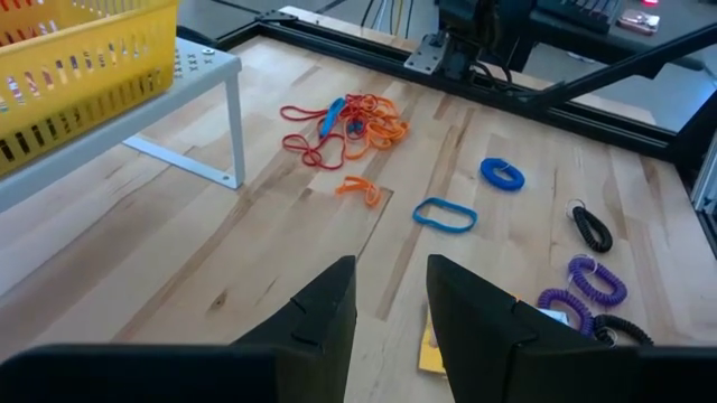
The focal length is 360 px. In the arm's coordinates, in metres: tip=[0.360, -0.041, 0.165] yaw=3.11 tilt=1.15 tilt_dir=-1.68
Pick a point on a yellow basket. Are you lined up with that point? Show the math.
Yellow basket: pixel (87, 48)
Spot straight below the gripper: below the picture
Error right in the picture: about -0.147 m
Error up in the picture: about 0.116 m
Picture right, in the arm's axes = (cos(yaw), sin(yaw)) = (cos(3.11), sin(3.11)) = (-1.000, 0.032)
Picture up, in the arm's axes = (-sin(yaw), cos(yaw)) = (-0.032, -1.000)
Move = error right * picture right + error up * picture up = -0.147 * (-1.000, 0.032) + 0.116 * (-0.032, -1.000) = (0.143, -0.121) m
New position = tip + move = (0.360, -0.041) + (0.143, -0.121) = (0.503, -0.162) m
Length of the move = sqrt(0.143^2 + (-0.121)^2) = 0.187 m
Lined up (within 0.02 m)? 0.187 >= 0.02, so no
